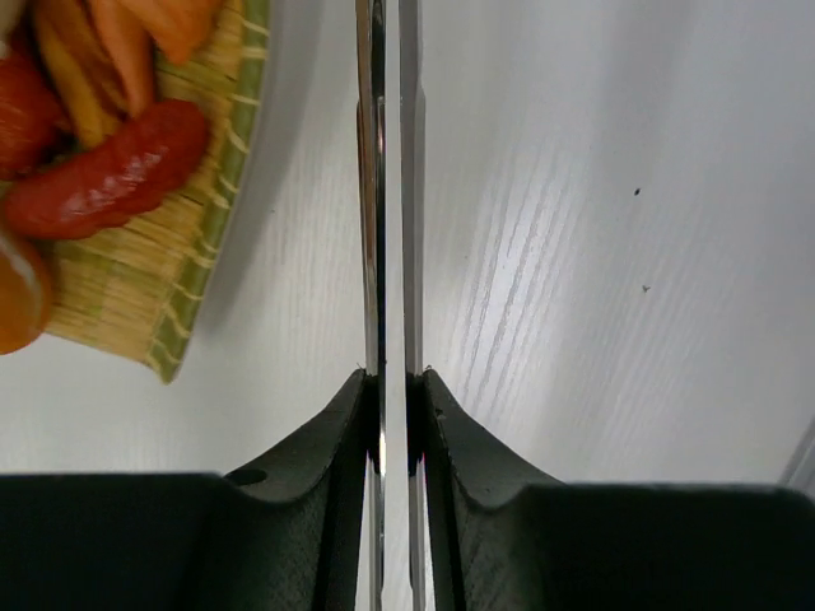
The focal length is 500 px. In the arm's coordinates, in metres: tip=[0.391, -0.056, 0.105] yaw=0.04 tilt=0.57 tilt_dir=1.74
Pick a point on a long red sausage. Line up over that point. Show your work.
Long red sausage: at (117, 181)
Spot straight below the gripper: (411, 297)
Gap right in the image ≈ -0.110 m
Gap up in the image ≈ 0.052 m
Image right, in the arm's axes = (cos(yaw), sin(yaw)) = (cos(0.04), sin(0.04)) = (0.999, 0.040)
Image up, in the arm's axes = (-sin(yaw), cos(yaw)) = (-0.040, 0.999)
Move = gap right × image right + gap up × image up = -0.110 × (0.999, 0.040) + 0.052 × (-0.040, 0.999) = (-0.112, 0.048) m
Target = tip + move = (0.391, -0.056) + (-0.112, 0.048) = (0.279, -0.008) m
Length of the move = √((-0.112)² + 0.048²) = 0.122 m
Lined up already (within 0.02 m)? 0.122 ≥ 0.02, so no
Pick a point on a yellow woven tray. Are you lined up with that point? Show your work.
Yellow woven tray: at (131, 283)
Spot straight below the gripper: (411, 297)
Gap right in the image ≈ -0.122 m
Gap up in the image ≈ 0.008 m
Image right, in the arm's axes = (cos(yaw), sin(yaw)) = (cos(0.04), sin(0.04)) = (0.999, 0.040)
Image up, in the arm's axes = (-sin(yaw), cos(yaw)) = (-0.040, 0.999)
Move = gap right × image right + gap up × image up = -0.122 × (0.999, 0.040) + 0.008 × (-0.040, 0.999) = (-0.122, 0.003) m
Target = tip + move = (0.391, -0.056) + (-0.122, 0.003) = (0.269, -0.053) m
Length of the move = √((-0.122)² + 0.003²) = 0.122 m
Lined up (within 0.02 m)? 0.122 ≥ 0.02, so no
